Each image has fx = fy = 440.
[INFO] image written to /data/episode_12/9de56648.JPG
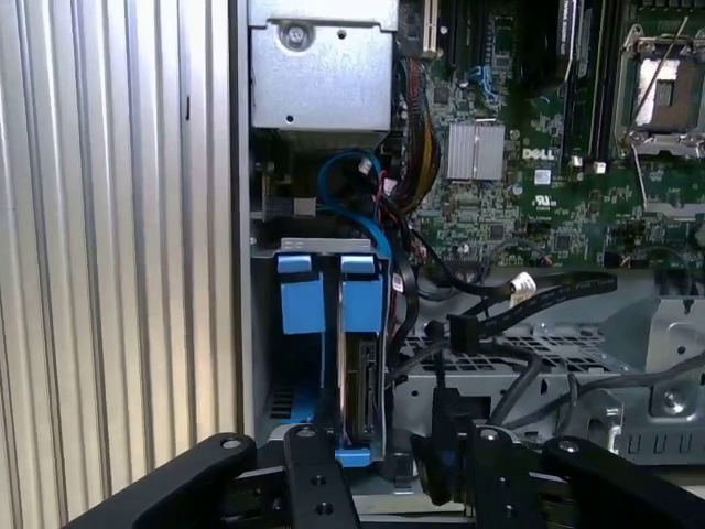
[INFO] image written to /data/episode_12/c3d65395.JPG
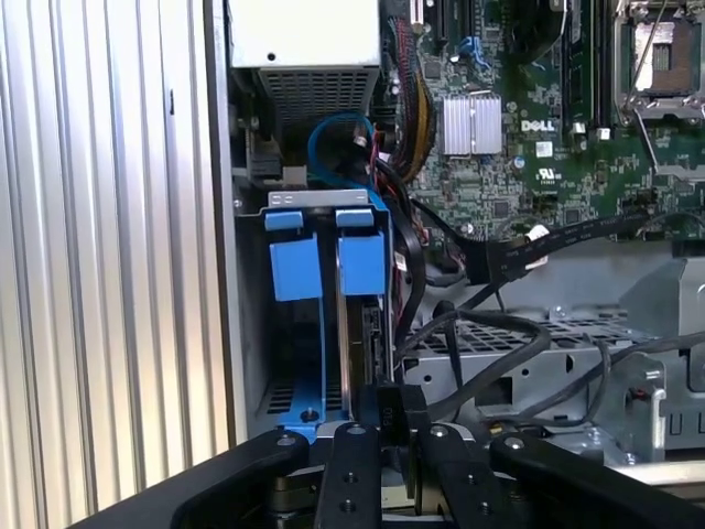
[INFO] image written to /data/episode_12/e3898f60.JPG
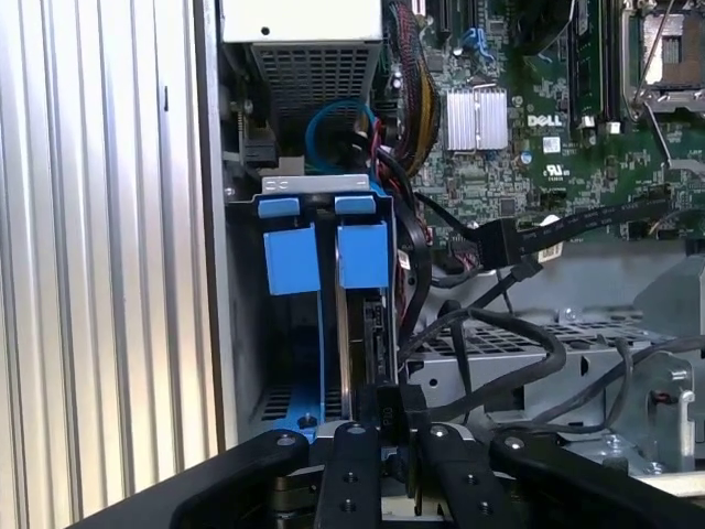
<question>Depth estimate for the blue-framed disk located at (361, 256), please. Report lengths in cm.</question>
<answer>18.2 centimeters.</answer>
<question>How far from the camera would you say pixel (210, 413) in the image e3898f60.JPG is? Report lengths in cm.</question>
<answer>33.2 centimeters.</answer>
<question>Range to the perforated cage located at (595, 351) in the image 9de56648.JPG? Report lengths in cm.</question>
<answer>34.1 centimeters.</answer>
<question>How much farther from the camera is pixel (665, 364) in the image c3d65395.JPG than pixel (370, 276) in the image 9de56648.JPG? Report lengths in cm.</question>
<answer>4.8 centimeters.</answer>
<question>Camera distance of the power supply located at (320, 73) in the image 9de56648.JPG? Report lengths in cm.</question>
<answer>19.3 centimeters.</answer>
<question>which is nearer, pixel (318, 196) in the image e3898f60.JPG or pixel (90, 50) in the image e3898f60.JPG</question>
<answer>Pixel (318, 196) in the image e3898f60.JPG.</answer>
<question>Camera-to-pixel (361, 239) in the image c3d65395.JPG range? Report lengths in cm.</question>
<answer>19.5 centimeters.</answer>
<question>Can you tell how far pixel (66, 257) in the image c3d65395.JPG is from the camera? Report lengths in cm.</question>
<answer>33.3 centimeters.</answer>
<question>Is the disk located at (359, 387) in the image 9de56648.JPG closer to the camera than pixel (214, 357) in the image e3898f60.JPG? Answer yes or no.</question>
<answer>No.</answer>
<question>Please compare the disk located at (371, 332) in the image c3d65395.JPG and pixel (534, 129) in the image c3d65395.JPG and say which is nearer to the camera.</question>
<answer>The disk located at (371, 332) in the image c3d65395.JPG.</answer>
